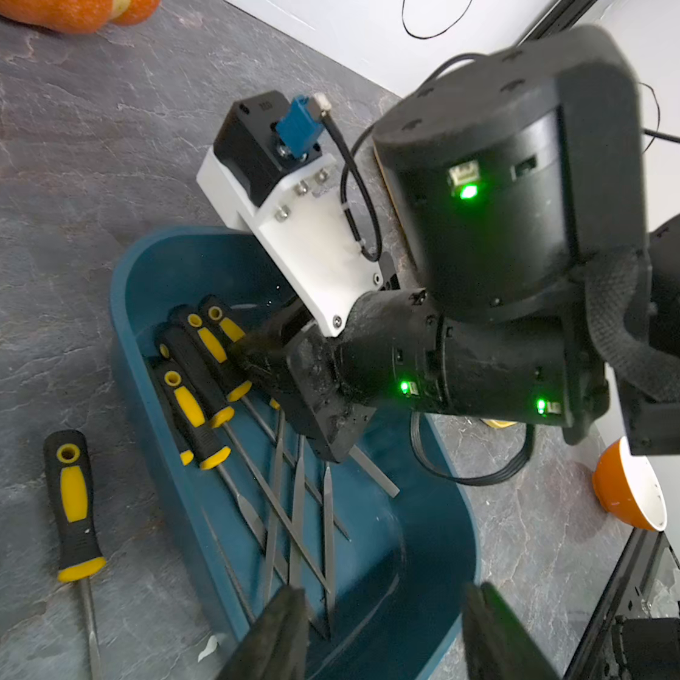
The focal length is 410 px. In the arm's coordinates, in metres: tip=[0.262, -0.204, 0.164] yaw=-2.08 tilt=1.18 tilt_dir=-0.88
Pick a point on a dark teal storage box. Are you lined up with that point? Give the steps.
Dark teal storage box: at (411, 569)
Where the gripper would land if lowered straight down: (215, 621)
Offset right in the picture ≈ 0.151 m
Offset up in the picture ≈ 0.036 m
Picture right, in the arm's axes = (cos(yaw), sin(yaw)) = (cos(-2.08), sin(-2.08)) = (-0.487, -0.873)
Picture up, in the arm's axes = (-sin(yaw), cos(yaw)) = (0.873, -0.487)
Move = offset right × picture right + offset up × picture up = 0.151 × (-0.487, -0.873) + 0.036 × (0.873, -0.487) = (-0.042, -0.149) m
Goal = tip + move = (0.262, -0.204) + (-0.042, -0.149) = (0.220, -0.353) m
Distance to move = √((-0.042)² + (-0.149)²) = 0.155 m
Lined up (within 0.02 m)? 0.155 ≥ 0.02, so no
